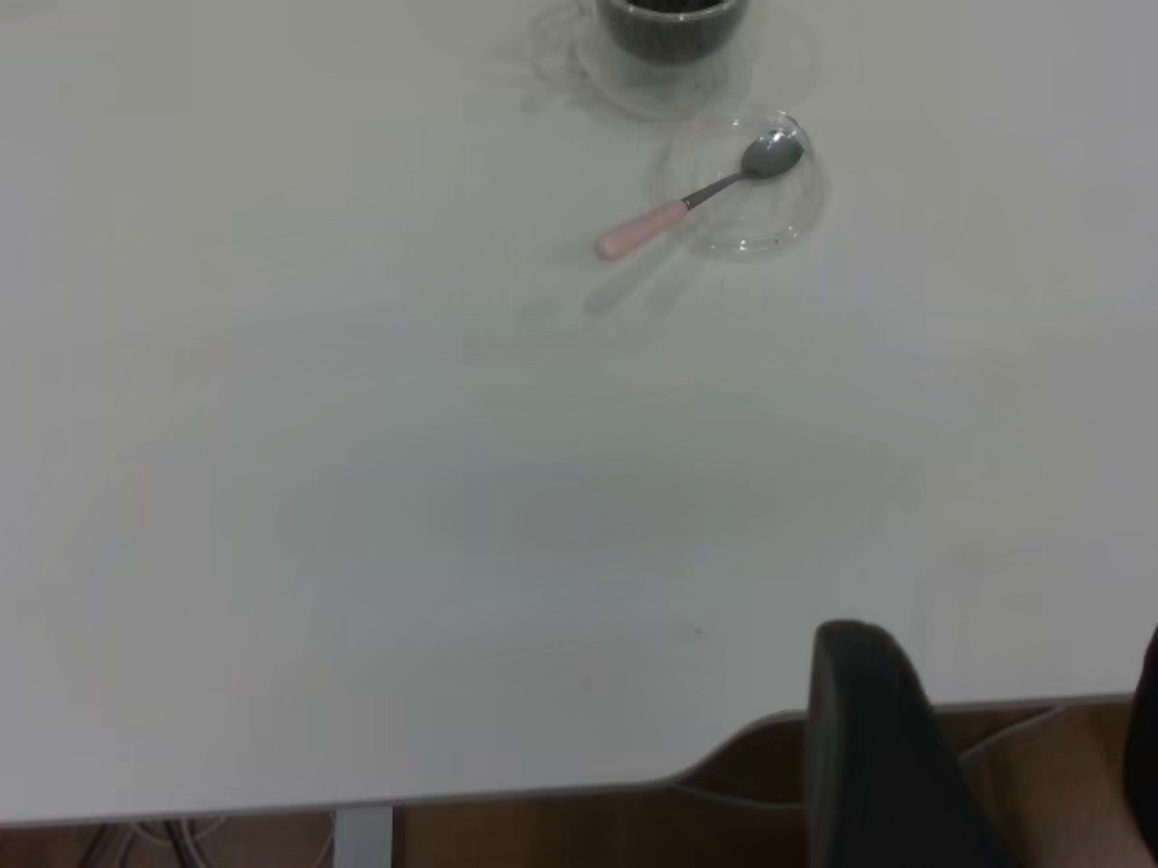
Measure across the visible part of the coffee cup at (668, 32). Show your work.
True size ≈ 6.0 cm
Endpoints: (610, 32), (731, 32)
Apparent size = 731 − 610 = 121 px
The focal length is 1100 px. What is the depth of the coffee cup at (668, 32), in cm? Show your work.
Depth = focal length × true size ÷ apparent size = 1100 × 6.0 ÷ 121 = 54.5 cm
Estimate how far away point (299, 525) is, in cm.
49.5
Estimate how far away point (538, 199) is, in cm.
56.8
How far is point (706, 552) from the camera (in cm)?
48.9
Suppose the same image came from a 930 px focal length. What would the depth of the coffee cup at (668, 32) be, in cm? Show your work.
Depth = focal length × true size ÷ apparent size = 930 × 6.0 ÷ 121 = 46.1 cm
